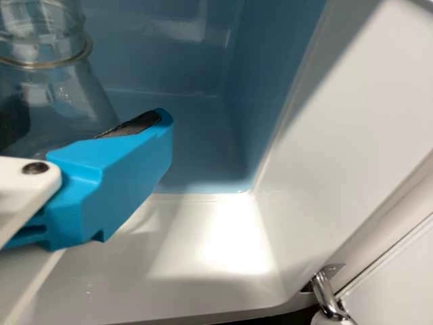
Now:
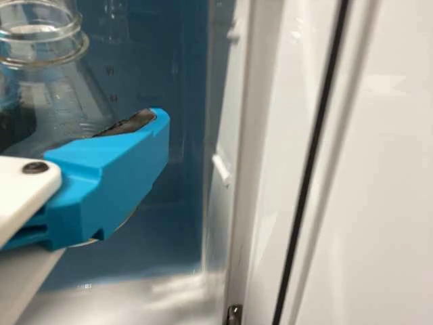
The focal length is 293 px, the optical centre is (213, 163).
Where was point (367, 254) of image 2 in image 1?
out of view
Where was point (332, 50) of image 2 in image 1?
out of view
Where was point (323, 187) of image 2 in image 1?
out of view
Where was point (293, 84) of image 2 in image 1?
out of view
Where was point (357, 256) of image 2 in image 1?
out of view
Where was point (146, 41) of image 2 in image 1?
out of view
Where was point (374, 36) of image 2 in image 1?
out of view
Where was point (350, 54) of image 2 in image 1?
out of view
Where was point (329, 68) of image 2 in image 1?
out of view
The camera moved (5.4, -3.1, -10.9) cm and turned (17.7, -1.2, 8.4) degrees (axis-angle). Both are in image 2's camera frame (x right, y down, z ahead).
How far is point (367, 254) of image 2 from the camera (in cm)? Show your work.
Same point in image 1: out of view, so can't triangulate
Depth: about 13.1 cm
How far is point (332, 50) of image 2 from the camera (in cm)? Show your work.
Same point in image 1: out of view, so can't triangulate
Depth: about 11.9 cm
